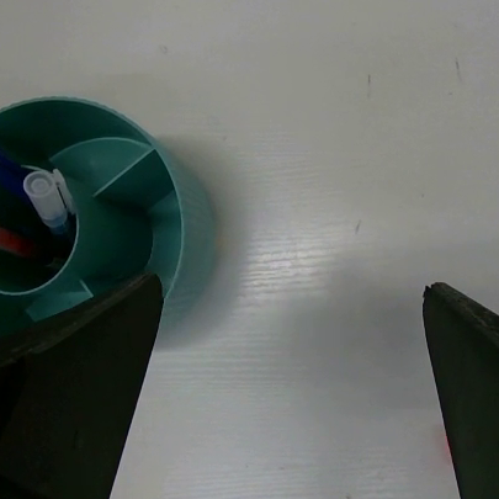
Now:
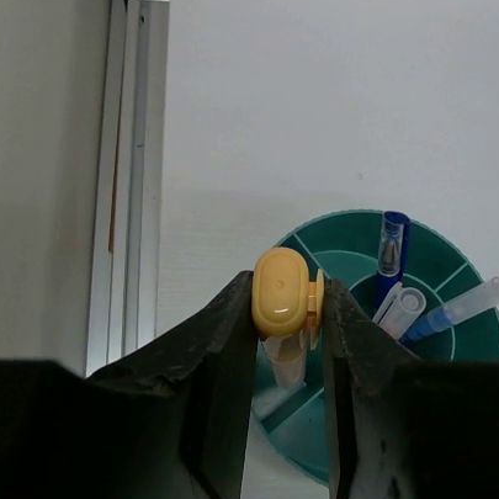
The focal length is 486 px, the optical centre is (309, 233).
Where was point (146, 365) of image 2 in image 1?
on the gripper
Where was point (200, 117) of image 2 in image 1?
[0, 2]
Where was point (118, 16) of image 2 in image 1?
out of view
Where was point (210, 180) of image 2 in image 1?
[10, 71]
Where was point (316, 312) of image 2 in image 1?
moved
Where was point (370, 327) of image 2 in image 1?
on the gripper
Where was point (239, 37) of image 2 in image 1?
out of view
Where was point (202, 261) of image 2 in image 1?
hidden
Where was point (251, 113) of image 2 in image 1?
out of view
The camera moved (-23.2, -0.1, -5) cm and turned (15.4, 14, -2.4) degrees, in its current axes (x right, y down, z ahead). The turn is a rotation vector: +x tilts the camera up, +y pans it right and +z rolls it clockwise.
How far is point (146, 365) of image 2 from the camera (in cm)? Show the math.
Match in image 1: it moves with the camera, so can't triangulate
Estimated depth ~ 7.9 cm
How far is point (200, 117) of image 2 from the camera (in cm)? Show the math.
Match in image 1: (0, 2)
Lens distortion: small
With the camera's turn undone = (0, 2) rotated by (-15.4, -14, 2.4) degrees = (-147, 102)
Disparity in x = -147 - 200 = -347 px
Pixels from centre = -147 - 309 = -456 px
Depth = (focal length * move right - pixels from centre * move ahead) / disparity = (486 * (-23.2) - (-456) * (-5)) / (-347) = (-11275.2 - 2280) / (-347) = -13555.2 / (-347) = 39.1 cm
